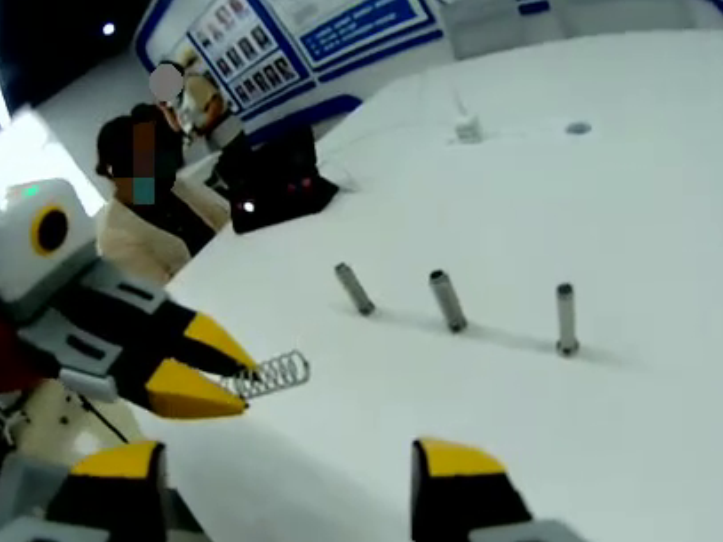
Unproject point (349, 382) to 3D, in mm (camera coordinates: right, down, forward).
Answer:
(-8, 92, 299)

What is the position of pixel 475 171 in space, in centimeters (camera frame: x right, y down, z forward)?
(15.2, -12.7, 46.2)

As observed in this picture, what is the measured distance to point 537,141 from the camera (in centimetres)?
44.5

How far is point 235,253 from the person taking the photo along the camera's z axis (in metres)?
0.637

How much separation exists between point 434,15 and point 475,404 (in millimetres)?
2308

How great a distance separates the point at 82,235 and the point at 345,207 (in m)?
0.426

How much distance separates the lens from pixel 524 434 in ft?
0.656

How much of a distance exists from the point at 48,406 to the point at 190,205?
291.5 centimetres

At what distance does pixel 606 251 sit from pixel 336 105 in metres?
2.912

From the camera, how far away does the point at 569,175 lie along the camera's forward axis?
36.2cm

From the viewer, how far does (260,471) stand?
26.0 cm

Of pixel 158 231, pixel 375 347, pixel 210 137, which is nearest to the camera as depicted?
pixel 375 347

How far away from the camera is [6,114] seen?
7.183 ft

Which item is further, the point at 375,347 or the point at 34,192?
the point at 375,347

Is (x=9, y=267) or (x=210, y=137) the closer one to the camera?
(x=9, y=267)

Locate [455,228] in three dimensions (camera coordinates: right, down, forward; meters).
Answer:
(0.102, -0.045, 0.393)

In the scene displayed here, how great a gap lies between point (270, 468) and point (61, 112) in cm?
468.8

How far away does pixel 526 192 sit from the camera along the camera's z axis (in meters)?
0.378

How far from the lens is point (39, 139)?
2806mm

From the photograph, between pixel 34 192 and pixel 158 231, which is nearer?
pixel 34 192

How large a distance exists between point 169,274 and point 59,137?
3.802m

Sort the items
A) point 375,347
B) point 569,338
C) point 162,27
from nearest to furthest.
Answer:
point 569,338
point 375,347
point 162,27

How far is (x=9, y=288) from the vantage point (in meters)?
0.120
